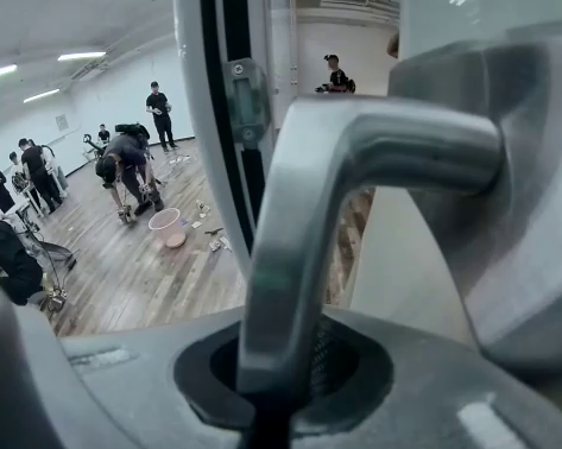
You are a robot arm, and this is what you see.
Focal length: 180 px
### Distance of the spot at pixel (204, 304) from the lens (mm)? No need to be exact.
1007 mm

### Depth of the spot at pixel (140, 118) minus depth of the spot at pixel (146, 227) (mm)? No need to be exact.
1948 mm

### I need to know which is nearer the camera, the lever handle at (314, 190) or the spot at pixel (184, 165).
The lever handle at (314, 190)

### Distance from camera: which is greater, the spot at pixel (210, 305) or the spot at pixel (131, 271)?
The spot at pixel (131, 271)

### the camera and the spot at pixel (235, 213) less than 90 mm apart? Yes or no?
No

